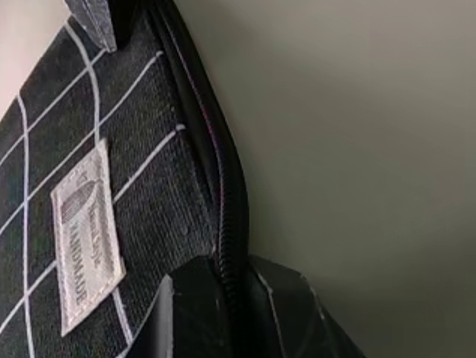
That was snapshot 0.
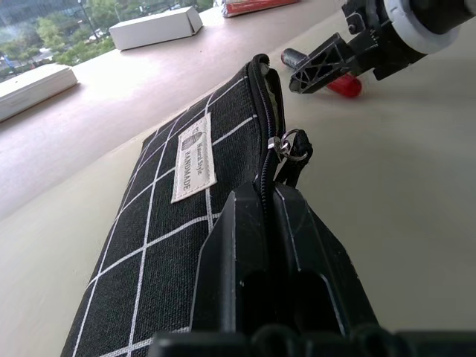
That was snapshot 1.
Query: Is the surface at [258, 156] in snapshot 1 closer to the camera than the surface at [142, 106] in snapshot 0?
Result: Yes
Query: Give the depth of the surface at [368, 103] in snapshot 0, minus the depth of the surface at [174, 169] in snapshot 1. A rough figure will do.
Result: -5 centimetres
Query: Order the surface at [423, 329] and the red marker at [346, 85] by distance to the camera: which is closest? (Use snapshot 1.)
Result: The surface at [423, 329]
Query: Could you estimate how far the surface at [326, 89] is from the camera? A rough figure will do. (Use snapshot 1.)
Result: 26 centimetres
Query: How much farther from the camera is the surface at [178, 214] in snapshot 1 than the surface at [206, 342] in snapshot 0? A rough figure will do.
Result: 6 centimetres
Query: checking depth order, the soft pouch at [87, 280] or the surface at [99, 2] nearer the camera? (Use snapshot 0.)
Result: The soft pouch at [87, 280]
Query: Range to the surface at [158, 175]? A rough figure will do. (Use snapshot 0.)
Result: 12 centimetres
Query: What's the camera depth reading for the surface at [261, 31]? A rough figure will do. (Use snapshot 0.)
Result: 13 centimetres
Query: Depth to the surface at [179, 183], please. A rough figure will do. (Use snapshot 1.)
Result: 14 centimetres
